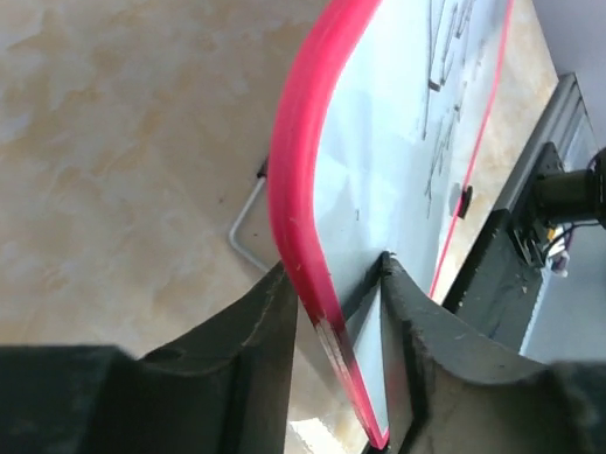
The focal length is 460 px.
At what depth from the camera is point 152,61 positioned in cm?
23.7

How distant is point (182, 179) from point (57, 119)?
63 mm

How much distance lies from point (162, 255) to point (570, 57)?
2.470ft

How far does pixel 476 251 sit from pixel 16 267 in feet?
1.292

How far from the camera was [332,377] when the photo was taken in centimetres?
30.4

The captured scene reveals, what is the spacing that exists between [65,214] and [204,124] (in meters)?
0.087

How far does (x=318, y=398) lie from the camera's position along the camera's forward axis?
0.295m

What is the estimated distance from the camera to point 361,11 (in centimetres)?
8.1

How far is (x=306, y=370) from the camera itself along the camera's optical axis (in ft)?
0.946

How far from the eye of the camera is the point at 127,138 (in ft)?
0.738

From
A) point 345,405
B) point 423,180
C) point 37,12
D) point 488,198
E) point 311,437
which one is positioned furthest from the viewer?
point 488,198

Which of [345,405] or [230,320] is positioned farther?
[345,405]

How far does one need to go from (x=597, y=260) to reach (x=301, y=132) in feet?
2.626

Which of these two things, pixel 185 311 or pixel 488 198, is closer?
pixel 185 311

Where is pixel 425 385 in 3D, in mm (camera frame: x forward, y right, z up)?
(70, 19, -25)

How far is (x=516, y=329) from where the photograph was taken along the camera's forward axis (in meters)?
0.479

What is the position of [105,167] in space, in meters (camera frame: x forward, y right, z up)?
(0.217, -0.092, 0.028)

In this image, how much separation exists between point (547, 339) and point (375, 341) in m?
0.472

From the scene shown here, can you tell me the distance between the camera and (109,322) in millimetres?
213

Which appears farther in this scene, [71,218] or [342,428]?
[342,428]

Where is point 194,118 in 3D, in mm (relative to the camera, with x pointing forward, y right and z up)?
(250, -59, 59)

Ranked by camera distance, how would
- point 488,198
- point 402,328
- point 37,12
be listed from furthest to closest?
1. point 488,198
2. point 37,12
3. point 402,328

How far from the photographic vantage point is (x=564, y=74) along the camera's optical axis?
0.725m
